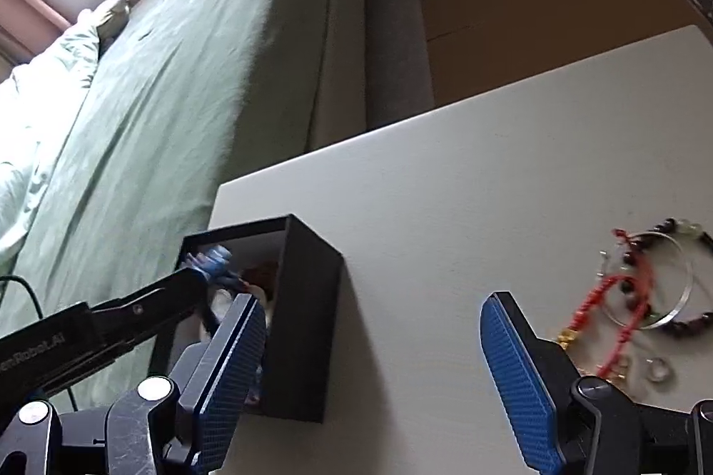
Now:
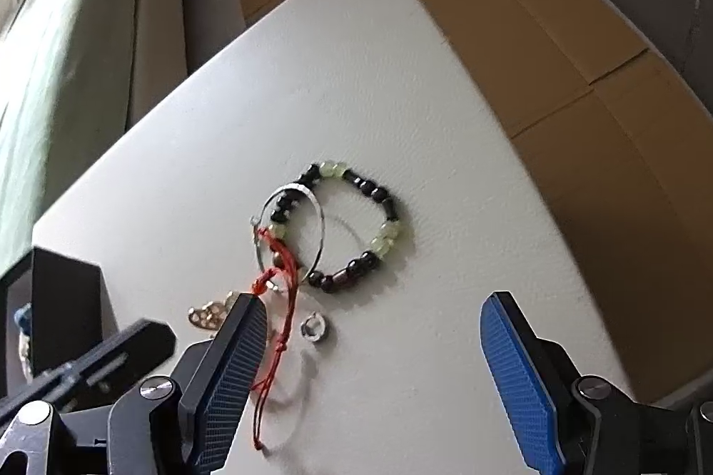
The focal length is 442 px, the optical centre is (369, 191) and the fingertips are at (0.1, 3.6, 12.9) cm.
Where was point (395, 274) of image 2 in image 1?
out of view
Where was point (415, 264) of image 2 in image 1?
out of view
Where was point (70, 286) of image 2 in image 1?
[317, 264]
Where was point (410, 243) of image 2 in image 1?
out of view
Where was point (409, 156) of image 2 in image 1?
out of view
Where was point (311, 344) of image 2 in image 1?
[650, 384]
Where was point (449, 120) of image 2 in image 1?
out of view
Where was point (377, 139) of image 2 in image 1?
out of view
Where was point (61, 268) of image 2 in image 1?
[311, 243]
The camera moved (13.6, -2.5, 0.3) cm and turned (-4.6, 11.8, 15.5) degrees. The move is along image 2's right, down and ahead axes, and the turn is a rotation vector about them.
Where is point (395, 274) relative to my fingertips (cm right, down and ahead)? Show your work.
Same point in image 1: out of view, so can't triangulate
Estimated depth ≈ 17.8 cm
Right of the camera = (x − centre x) × depth / focal length = (395 − 369) × 17.8 / 442 = 1.0 cm
Down from the camera = (y − centre y) × depth / focal length = (274 − 191) × 17.8 / 442 = 3.3 cm
From the fingertips = (right, down, depth) − fingertips = (1.0, 3.3, 17.8) − (0.1, 3.6, 12.9) = (0.9, -0.3, 4.9) cm
If I closed now, would that point be between the fingertips? no
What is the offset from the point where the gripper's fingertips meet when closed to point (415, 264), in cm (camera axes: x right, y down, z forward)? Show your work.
Same point in image 1: out of view, so can't triangulate
Estimated depth ≈ 17.4 cm
Right of the camera = (x − centre x) × depth / focal length = (415 − 369) × 17.4 / 442 = 1.8 cm
Down from the camera = (y − centre y) × depth / focal length = (264 − 191) × 17.4 / 442 = 2.9 cm
From the fingertips = (right, down, depth) − fingertips = (1.8, 2.9, 17.4) − (0.1, 3.6, 12.9) = (1.7, -0.7, 4.5) cm
If I closed now, would that point be between the fingertips? no
